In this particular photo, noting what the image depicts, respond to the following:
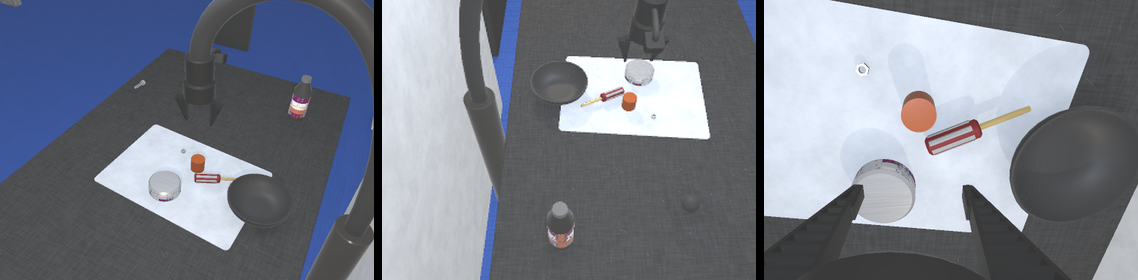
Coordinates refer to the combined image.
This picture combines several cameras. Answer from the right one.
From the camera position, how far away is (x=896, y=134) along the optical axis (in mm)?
310

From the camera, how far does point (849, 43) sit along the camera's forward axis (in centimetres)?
26.0

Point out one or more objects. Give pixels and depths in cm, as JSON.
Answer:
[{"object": "can", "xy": [885, 190], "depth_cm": 30.2}, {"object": "screwdriver", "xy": [964, 133], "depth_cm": 29.4}, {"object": "cylinder", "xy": [919, 111], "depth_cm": 26.4}, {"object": "nut", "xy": [858, 70], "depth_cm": 26.8}]

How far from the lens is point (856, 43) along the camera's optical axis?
0.261m

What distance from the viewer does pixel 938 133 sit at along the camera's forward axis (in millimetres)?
301

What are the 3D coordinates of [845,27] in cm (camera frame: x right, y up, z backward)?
(-11.5, 12.3, -25.3)

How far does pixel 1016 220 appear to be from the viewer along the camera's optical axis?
0.393 meters

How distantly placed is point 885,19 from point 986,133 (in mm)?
184

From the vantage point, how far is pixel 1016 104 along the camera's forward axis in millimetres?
314

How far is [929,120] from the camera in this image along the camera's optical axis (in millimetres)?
269

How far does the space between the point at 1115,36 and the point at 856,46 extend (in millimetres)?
299

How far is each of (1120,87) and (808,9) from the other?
0.379 m

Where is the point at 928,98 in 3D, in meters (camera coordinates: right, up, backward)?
(-0.027, 0.047, -0.269)

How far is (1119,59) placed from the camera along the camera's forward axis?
1.016 feet

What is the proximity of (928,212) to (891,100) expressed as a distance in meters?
0.178
